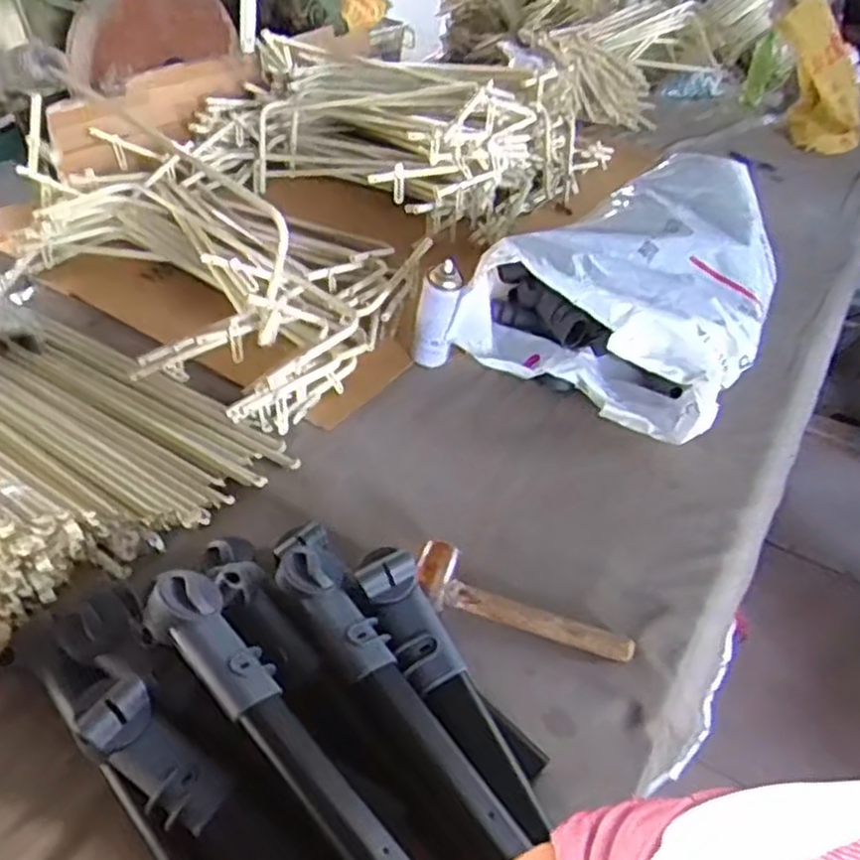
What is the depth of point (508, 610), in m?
0.812
